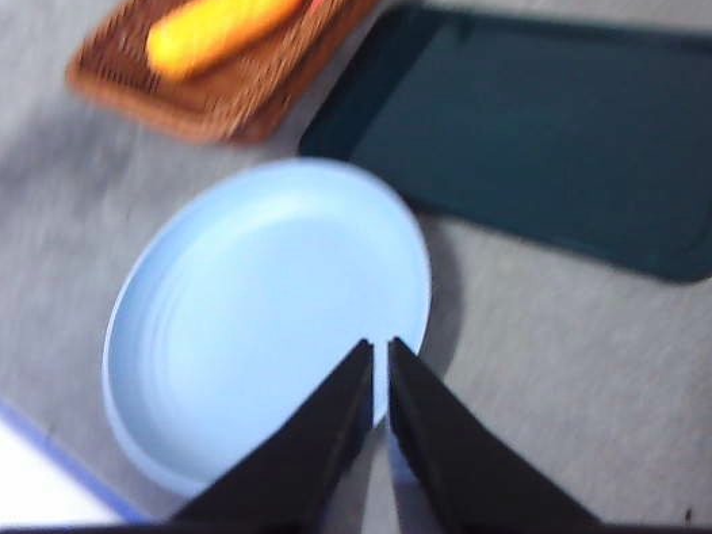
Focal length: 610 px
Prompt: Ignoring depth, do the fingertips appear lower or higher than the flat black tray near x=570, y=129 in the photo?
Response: lower

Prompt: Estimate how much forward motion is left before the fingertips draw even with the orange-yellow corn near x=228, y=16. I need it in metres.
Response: roughly 0.367 m

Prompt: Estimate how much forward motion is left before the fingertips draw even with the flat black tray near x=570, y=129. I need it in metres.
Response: roughly 0.244 m

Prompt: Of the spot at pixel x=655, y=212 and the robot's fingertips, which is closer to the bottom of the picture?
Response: the robot's fingertips

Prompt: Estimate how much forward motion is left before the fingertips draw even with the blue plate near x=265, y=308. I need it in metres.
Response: roughly 0.218 m

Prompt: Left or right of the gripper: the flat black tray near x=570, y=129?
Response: right

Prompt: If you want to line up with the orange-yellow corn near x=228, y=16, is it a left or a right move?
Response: left

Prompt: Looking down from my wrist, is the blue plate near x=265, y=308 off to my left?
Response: yep

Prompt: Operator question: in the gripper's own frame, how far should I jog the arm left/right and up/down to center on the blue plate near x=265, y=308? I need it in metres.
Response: left 0.068 m, down 0.117 m

